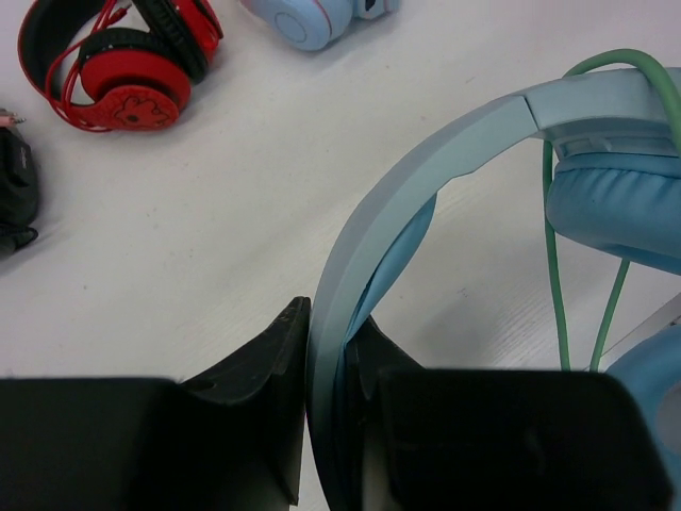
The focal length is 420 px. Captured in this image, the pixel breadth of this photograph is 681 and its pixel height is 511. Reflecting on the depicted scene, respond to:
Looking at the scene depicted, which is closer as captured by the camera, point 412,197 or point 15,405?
point 15,405

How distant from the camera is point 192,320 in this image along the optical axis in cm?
37.0

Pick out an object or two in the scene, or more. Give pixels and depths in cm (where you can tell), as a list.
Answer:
- padded blue cup (616, 208): 11.1 cm
- pale-green cable (553, 277)

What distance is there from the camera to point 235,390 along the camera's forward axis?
0.227 feet

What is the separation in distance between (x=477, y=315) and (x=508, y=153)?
6.11 inches

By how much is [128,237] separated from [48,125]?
14.6 centimetres

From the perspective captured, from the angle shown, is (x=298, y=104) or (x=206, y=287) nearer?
(x=206, y=287)

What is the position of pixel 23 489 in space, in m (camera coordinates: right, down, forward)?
(-0.022, 0.016, 0.029)

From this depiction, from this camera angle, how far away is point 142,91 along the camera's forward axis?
0.333 meters

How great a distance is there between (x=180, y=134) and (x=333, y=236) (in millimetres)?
181

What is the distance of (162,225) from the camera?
386 mm

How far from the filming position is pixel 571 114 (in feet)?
0.316

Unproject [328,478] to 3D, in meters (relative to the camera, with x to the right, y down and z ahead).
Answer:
(-0.004, 0.057, 0.109)

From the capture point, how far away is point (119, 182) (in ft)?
1.291

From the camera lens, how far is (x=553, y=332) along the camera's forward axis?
36.2 cm

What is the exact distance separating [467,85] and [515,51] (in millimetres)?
61

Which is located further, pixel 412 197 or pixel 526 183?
pixel 526 183

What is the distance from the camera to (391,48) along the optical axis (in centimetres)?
41.0
